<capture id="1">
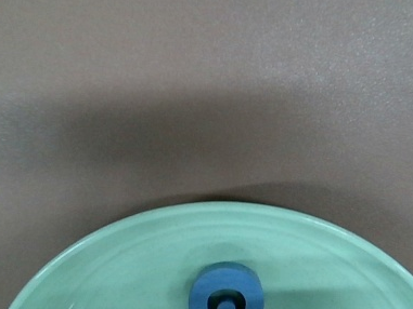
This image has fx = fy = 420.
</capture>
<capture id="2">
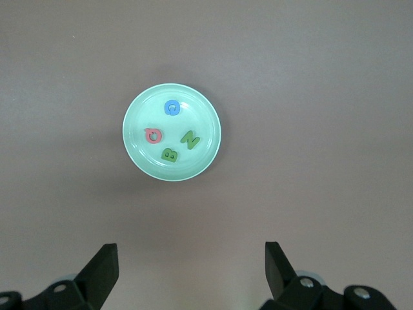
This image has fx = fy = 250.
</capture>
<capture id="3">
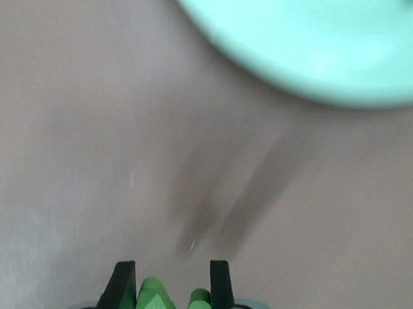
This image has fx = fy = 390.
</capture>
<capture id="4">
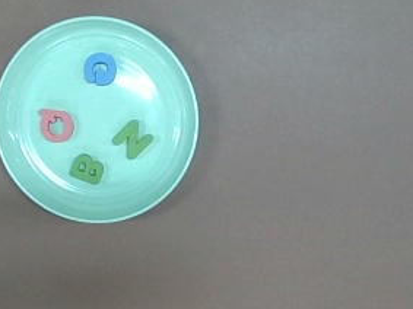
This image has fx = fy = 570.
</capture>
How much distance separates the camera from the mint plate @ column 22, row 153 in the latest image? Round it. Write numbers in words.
Fifty-five centimetres

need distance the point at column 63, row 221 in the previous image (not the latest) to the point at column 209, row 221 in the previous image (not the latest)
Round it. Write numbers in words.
Seven centimetres

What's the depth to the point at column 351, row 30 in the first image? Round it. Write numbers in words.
Sixteen centimetres

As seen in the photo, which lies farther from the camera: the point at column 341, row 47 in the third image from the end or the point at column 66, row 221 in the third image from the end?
The point at column 66, row 221 in the third image from the end

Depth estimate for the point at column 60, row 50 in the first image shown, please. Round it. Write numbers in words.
Eighteen centimetres

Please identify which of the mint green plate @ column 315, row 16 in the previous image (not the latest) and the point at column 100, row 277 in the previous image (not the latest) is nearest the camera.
The mint green plate @ column 315, row 16 in the previous image (not the latest)

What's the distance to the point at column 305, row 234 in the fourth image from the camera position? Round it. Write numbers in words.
Fifty-nine centimetres

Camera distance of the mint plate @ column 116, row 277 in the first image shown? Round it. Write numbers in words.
Eighteen centimetres

